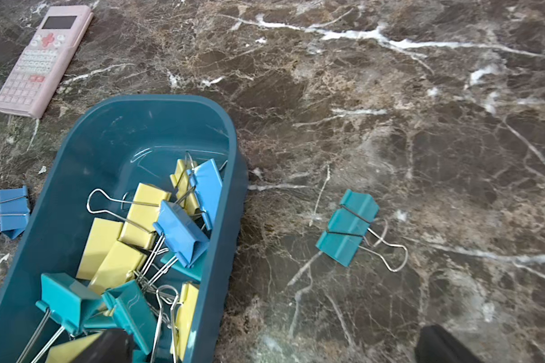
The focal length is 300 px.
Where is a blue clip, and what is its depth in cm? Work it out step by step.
Position in the image: (187, 243)
Edge pixels: (165, 243), (192, 220)
Apparent span = sqrt((192 - 165)^2 + (243 - 220)^2) = 35 px
Real span ≈ 2.9 cm
Depth = focal length * real span / apparent span = 300 * 2.9 / 35 = 24.9 cm
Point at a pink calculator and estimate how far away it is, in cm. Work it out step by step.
Position in the image: (35, 77)
Edge pixels: (14, 114), (75, 5)
Apparent span = sqrt((75 - 14)^2 + (114 - 5)^2) = 125 px
Real span ≈ 16.4 cm
Depth = focal length * real span / apparent span = 300 * 16.4 / 125 = 39.4 cm
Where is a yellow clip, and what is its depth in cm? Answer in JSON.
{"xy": [142, 215], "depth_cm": 26.8}
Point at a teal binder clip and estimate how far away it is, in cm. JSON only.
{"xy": [74, 302], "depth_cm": 22.5}
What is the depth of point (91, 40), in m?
0.412
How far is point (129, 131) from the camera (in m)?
0.294
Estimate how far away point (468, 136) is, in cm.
23.8
